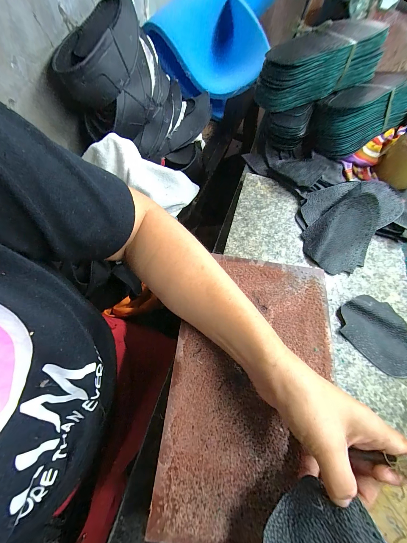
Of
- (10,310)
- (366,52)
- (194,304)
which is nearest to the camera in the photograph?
(10,310)

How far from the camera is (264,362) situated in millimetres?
190

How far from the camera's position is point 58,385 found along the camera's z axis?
8.32 inches

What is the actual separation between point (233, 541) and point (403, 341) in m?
0.287

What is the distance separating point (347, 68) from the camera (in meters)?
0.398

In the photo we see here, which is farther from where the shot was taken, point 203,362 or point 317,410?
point 203,362

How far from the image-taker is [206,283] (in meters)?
0.224

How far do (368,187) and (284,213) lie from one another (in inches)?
5.25

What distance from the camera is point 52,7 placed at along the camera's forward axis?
464 mm

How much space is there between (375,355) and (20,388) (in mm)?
382

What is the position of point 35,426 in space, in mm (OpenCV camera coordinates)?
(-152, 141, 202)

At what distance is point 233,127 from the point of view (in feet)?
2.983

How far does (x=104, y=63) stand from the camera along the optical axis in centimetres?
47.7

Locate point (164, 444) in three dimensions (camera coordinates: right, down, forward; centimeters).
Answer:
(-3.7, 16.6, 21.4)

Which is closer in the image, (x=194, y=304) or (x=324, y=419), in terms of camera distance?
(x=324, y=419)

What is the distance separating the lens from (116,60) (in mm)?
490

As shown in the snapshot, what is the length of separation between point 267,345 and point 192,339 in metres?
0.093

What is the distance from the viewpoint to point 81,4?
1.745 ft

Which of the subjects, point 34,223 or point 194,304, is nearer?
point 34,223

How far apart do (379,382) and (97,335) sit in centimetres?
35.1

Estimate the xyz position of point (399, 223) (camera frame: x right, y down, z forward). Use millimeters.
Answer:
(306, -76, 348)

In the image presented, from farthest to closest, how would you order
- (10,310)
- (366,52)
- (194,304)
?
(366,52), (194,304), (10,310)

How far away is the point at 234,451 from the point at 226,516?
4.7 cm
